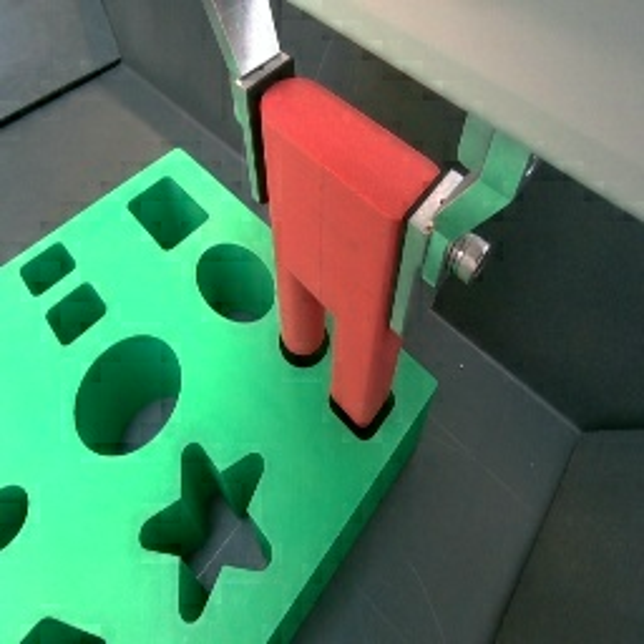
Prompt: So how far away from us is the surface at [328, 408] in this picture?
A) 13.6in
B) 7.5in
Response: B)

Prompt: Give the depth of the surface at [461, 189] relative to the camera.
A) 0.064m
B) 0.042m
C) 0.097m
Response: C)

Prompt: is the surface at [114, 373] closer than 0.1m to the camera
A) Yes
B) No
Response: B)

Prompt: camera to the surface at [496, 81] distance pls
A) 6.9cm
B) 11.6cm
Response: A)

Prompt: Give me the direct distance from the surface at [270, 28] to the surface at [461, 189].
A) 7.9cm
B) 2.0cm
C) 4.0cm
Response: A)

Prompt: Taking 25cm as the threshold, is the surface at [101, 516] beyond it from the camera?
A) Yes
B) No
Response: B)

